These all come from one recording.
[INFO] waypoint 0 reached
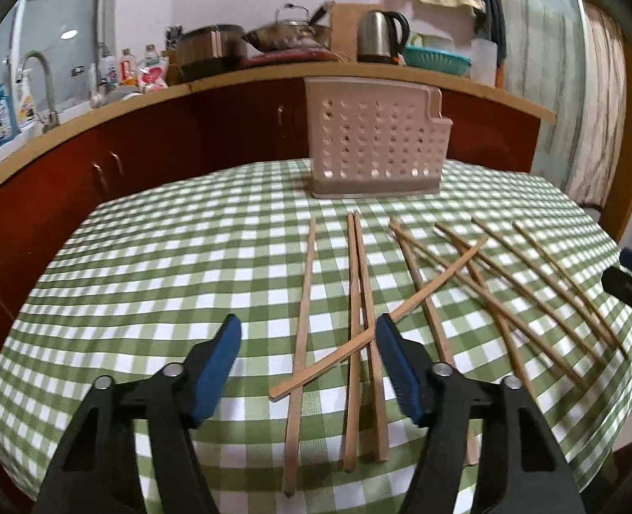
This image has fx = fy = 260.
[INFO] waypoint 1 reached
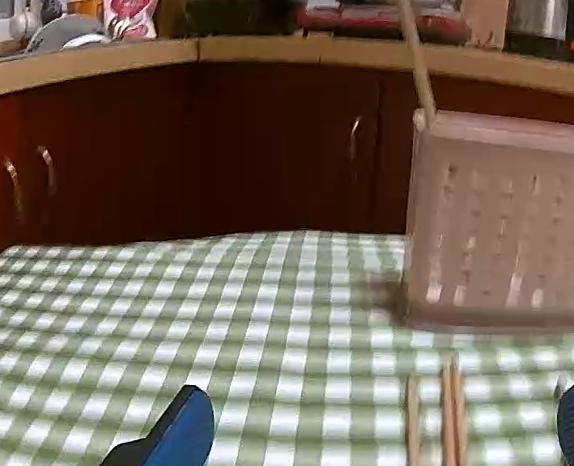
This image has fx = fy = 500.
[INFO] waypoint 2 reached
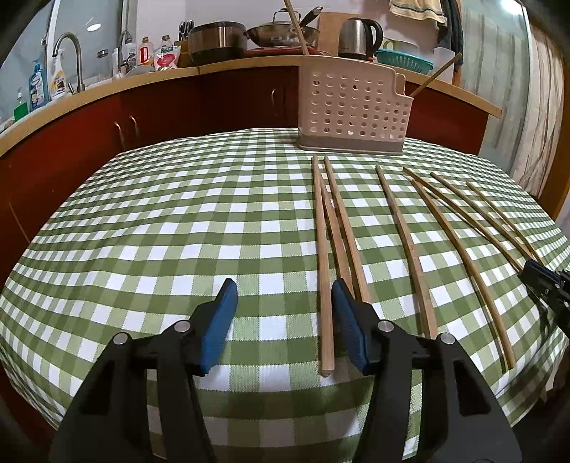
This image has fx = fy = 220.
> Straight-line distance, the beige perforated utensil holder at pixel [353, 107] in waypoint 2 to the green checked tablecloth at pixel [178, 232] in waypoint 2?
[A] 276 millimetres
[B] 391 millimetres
A
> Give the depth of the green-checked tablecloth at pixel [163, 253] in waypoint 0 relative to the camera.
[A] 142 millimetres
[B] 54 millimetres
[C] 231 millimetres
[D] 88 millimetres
C
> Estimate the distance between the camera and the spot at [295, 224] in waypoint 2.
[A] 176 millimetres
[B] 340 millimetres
A
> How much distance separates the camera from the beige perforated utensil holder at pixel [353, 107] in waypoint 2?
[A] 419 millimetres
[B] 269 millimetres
B
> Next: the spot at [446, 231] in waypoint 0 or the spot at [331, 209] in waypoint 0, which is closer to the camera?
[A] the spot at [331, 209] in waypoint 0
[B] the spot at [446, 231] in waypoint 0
B
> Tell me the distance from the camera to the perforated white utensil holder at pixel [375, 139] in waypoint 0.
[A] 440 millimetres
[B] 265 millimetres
B
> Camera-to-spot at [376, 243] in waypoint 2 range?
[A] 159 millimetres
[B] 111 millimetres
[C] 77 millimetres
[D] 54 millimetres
A
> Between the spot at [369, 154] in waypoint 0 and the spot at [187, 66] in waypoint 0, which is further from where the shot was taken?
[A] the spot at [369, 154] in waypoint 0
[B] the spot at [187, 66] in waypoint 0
B
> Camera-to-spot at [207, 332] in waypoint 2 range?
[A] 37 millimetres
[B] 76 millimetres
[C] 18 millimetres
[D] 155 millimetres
B
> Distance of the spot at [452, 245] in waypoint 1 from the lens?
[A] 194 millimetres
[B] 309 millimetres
B
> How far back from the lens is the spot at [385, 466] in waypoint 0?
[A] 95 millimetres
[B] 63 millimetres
A
